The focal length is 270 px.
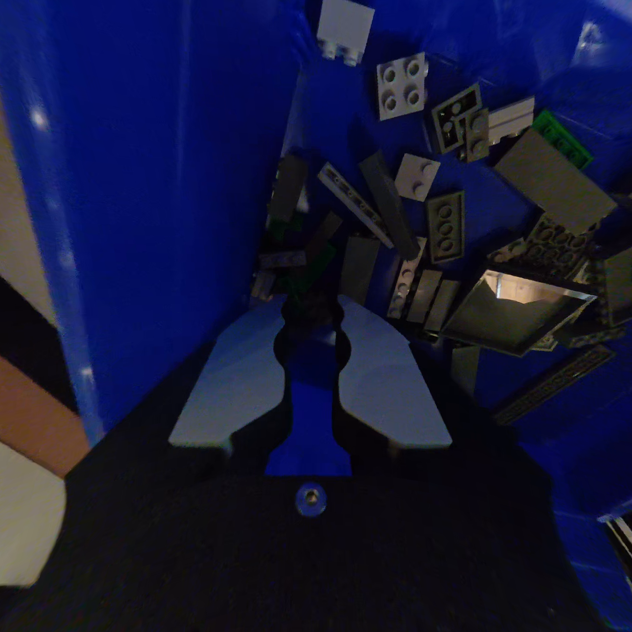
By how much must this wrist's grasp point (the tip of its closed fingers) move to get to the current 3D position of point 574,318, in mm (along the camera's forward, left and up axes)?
(4, -145, -11)

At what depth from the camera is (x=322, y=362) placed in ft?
0.606

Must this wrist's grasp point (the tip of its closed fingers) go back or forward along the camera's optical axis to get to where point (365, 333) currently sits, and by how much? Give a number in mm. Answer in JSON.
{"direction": "back", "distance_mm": 45}

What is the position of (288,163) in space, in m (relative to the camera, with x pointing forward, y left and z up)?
(0.105, 0.011, 0.060)

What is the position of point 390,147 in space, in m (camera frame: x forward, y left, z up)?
(0.114, -0.032, 0.073)

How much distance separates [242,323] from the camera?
103 mm

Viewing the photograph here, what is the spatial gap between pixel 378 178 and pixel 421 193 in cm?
2.2

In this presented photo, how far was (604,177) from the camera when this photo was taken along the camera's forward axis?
0.380 ft

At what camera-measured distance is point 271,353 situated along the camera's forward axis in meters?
0.088

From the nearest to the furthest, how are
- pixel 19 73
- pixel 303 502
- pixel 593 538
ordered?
1. pixel 19 73
2. pixel 303 502
3. pixel 593 538

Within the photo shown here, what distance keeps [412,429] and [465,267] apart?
0.108m

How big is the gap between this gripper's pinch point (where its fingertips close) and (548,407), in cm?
19.6

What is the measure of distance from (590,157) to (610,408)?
181 millimetres

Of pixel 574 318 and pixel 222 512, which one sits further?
pixel 574 318

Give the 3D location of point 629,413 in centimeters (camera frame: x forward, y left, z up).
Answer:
(17.9, -21.2, -6.6)

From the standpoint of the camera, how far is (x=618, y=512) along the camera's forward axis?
17.8 centimetres

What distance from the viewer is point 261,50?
69mm

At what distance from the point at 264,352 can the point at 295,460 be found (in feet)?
0.324

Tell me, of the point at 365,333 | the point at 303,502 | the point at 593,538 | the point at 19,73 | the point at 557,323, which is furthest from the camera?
the point at 593,538

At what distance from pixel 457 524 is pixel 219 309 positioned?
99mm

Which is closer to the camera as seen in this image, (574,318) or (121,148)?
(121,148)

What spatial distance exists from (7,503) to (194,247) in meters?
0.264

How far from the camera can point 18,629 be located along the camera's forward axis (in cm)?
3.8

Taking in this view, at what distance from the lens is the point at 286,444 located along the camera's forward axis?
0.161 meters

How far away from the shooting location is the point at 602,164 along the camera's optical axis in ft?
0.371

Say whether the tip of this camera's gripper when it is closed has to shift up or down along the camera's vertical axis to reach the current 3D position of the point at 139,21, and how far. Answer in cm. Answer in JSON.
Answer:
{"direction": "up", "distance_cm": 3.0}

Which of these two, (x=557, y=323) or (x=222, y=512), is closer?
(x=222, y=512)
